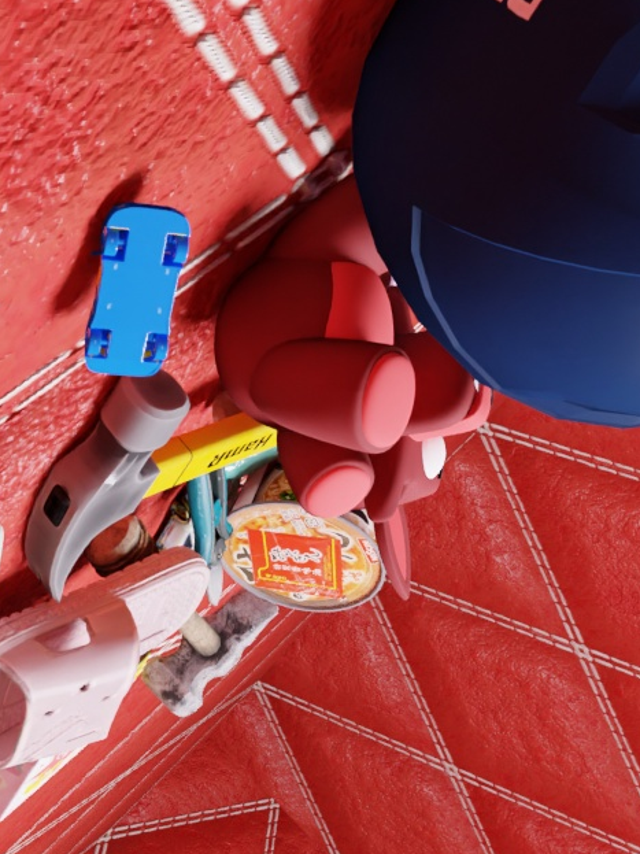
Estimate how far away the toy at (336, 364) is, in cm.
65.5
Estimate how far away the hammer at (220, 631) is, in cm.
91.2
